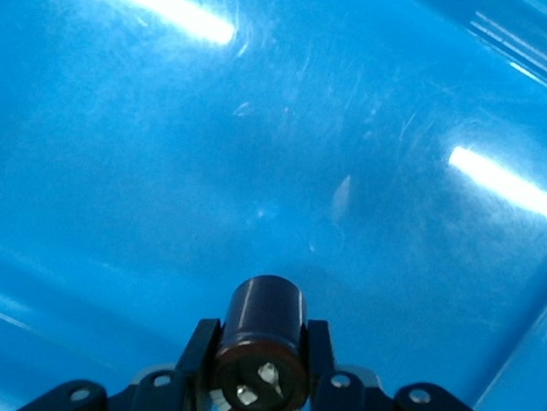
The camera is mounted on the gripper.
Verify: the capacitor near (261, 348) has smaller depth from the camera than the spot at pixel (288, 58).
yes
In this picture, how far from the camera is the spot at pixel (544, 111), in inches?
7.6 inches
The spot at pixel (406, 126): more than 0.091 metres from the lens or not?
yes
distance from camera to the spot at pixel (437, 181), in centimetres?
20.2 centimetres
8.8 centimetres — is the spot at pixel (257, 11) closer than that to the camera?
no
